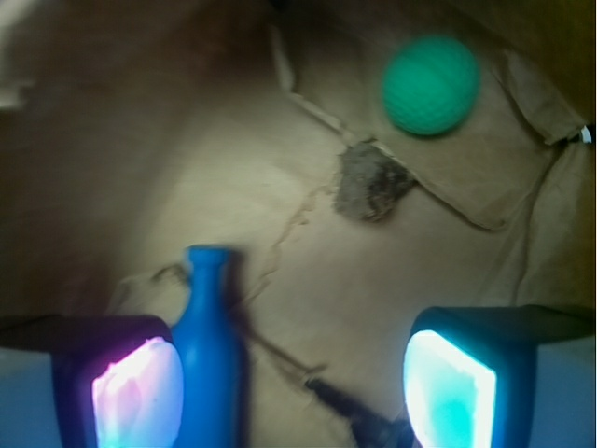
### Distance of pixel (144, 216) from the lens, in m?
0.160 m

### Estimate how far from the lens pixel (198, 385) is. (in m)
0.126 m

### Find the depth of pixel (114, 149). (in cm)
14.2 cm

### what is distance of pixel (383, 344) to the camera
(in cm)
14.3 cm

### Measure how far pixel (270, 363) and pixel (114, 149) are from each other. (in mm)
126 mm

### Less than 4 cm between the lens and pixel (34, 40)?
no

